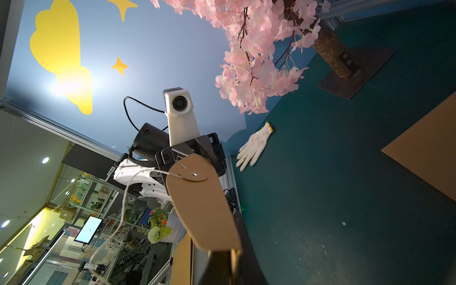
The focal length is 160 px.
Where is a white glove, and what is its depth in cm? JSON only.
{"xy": [250, 150], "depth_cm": 70.8}
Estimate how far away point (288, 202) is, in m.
0.43
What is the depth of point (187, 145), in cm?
23.0
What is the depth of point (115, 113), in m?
0.73
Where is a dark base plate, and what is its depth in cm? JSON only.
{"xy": [371, 57], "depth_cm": 43.6}
